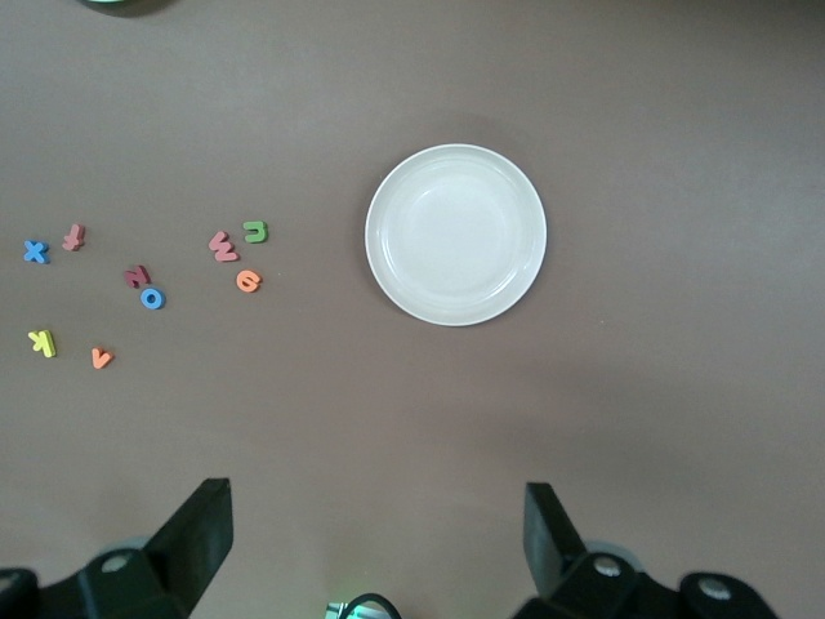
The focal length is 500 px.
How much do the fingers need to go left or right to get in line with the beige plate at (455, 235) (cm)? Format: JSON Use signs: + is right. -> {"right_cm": 6.0}
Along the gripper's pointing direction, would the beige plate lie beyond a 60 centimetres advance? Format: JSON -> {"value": false}
